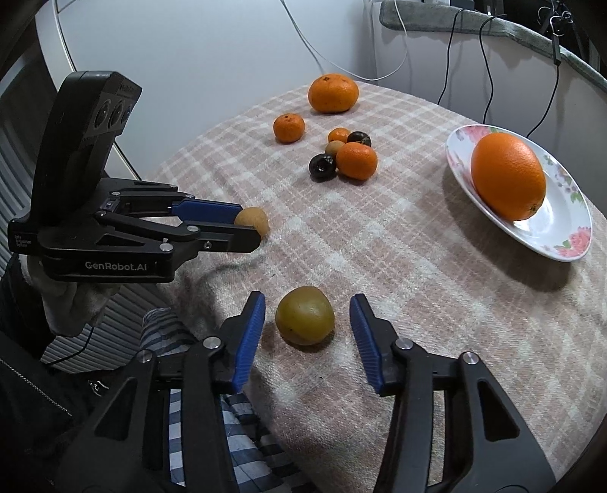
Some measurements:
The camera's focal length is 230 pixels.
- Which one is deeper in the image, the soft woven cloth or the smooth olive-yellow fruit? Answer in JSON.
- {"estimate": "soft woven cloth"}
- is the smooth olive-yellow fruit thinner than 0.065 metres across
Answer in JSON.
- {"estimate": true}
